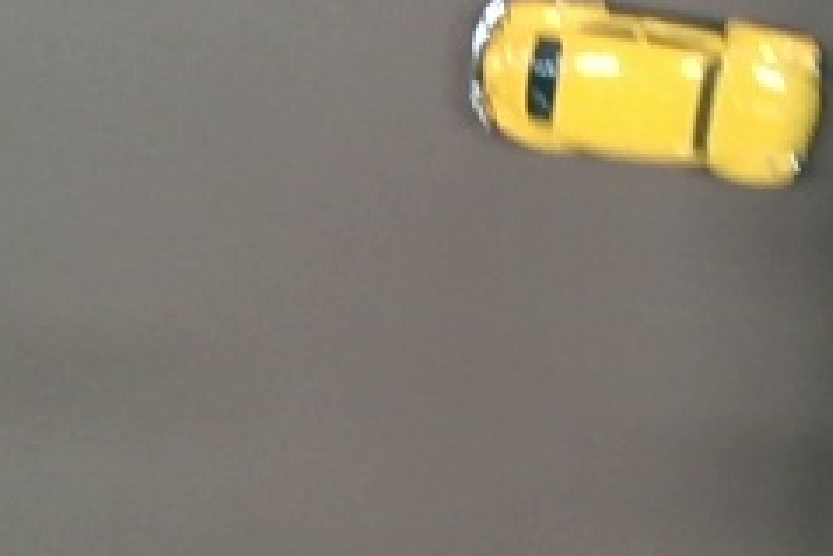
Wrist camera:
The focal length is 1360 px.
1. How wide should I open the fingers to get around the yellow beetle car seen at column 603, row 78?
4.6 centimetres
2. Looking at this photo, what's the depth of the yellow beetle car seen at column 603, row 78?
40.6 centimetres
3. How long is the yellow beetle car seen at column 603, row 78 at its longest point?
11.0 centimetres
